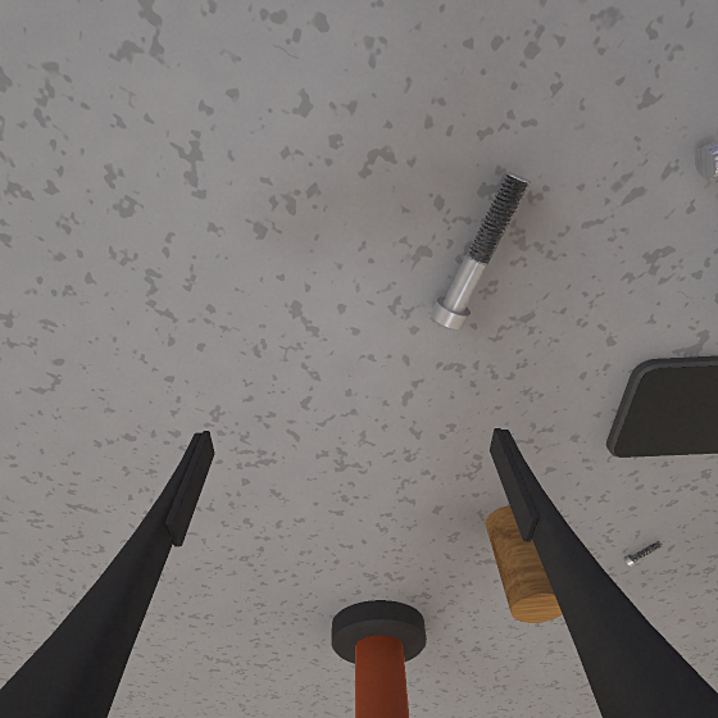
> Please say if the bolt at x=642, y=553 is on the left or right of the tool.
right
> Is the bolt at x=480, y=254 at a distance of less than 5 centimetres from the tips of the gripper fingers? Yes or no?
no
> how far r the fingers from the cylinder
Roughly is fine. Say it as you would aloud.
twenty-two centimetres
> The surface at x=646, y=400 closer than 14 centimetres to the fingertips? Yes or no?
no
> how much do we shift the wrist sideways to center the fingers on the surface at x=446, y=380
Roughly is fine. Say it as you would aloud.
right: six centimetres
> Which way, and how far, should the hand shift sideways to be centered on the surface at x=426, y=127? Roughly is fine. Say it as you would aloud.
right: three centimetres
